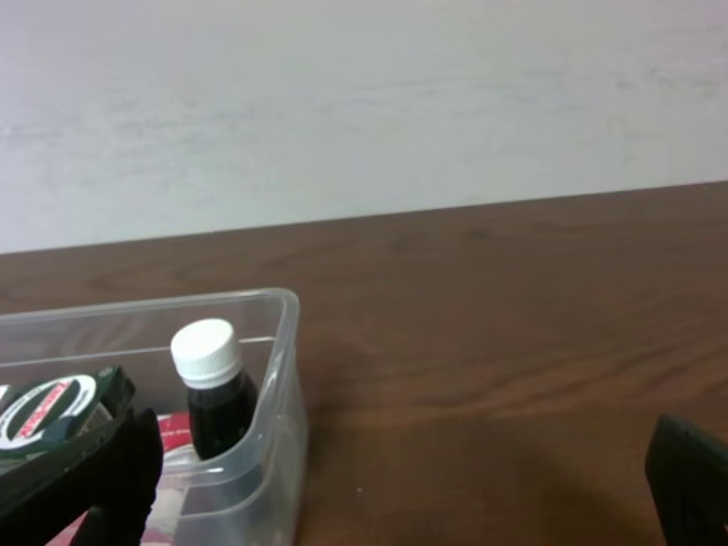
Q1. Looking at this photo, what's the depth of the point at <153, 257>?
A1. ~59.5 centimetres.

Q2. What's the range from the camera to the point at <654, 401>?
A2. ~30.6 centimetres.

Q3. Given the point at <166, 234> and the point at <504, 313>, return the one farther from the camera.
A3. The point at <166, 234>.

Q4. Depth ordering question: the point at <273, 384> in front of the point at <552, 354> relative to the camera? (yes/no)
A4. Yes.

